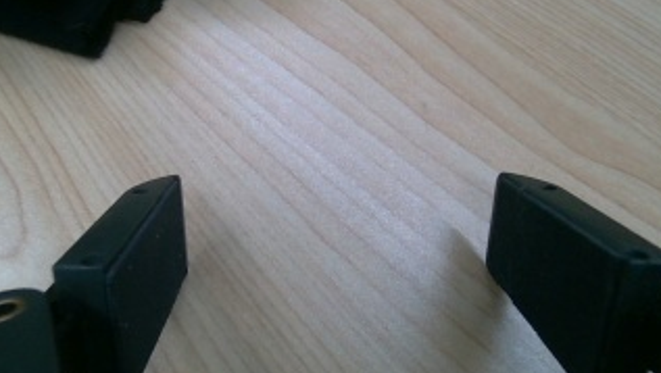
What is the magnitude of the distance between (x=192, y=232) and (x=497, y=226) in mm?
67

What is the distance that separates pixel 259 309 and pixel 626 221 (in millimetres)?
95

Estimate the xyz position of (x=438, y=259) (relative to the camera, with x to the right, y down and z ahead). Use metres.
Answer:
(0.026, 0.017, 0.111)

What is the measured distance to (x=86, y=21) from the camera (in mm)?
123

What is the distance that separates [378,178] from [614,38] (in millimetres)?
95

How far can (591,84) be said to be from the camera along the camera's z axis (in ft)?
0.459

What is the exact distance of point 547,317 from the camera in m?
0.080

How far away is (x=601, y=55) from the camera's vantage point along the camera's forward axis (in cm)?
14.6

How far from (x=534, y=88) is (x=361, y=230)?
0.231 feet

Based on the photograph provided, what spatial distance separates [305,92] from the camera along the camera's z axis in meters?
0.127

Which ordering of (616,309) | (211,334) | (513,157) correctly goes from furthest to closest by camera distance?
(513,157) > (211,334) > (616,309)

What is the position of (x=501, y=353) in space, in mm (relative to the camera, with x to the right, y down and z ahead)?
(37, 36, 103)

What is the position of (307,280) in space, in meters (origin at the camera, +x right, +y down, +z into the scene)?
(-0.005, 0.021, 0.105)

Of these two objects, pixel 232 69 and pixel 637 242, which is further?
pixel 232 69

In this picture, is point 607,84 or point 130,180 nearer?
point 130,180

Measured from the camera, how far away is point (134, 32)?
0.130 m

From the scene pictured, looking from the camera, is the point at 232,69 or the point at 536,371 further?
the point at 232,69

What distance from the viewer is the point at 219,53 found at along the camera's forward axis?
130 mm

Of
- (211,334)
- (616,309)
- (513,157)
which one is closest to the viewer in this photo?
(616,309)

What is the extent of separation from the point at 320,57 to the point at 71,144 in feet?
0.239

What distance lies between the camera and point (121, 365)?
6.1 cm

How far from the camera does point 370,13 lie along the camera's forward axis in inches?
5.63

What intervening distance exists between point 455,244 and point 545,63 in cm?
6.9
